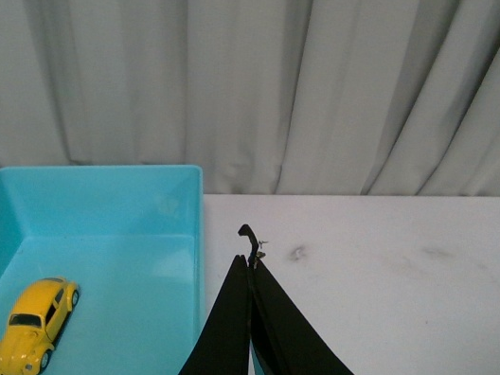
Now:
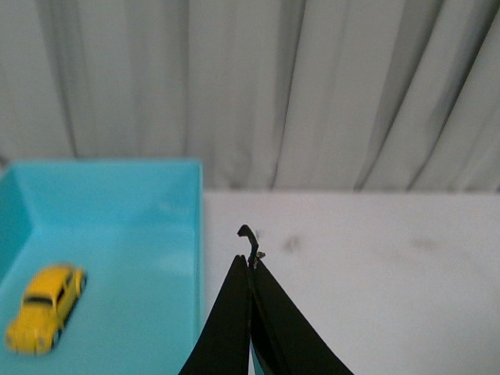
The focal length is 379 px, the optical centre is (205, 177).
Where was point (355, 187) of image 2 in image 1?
[363, 192]
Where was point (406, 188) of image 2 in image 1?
[416, 193]
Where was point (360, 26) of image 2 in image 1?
[371, 21]
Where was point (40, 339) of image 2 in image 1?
[27, 362]
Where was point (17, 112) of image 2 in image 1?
[6, 113]
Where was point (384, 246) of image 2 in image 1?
[395, 255]
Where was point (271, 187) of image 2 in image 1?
[274, 191]
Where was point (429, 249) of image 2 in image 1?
[442, 259]
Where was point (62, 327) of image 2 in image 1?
[52, 347]
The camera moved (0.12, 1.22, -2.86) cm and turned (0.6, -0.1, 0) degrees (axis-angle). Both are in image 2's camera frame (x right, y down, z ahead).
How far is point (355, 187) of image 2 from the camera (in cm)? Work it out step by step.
Same point in image 1: (363, 192)
Lens distortion: small
Without the rotation = (363, 192) rotated by (-0.6, 0.1, 0) degrees = (364, 196)
Parallax in x = 364 − 355 = 9 px, too small to triangulate
Depth ≈ 60.7 cm
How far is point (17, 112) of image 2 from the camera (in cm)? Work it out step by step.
Same point in image 1: (6, 113)
Lens distortion: small
Without the rotation = (6, 113) rotated by (-0.6, 0.1, 0) degrees = (7, 117)
Parallax in x = 7 − 17 = -10 px
Pixels from centre = 7 − 205 = -198 px
Depth = (focal length × move right − pixels from centre × move ahead) / parallax = (379 × 0.12 − (-198) × (-2.86)) / (-10) = (45.48 − 566.28) / (-10) = -520.8 / (-10) = 52.1 cm
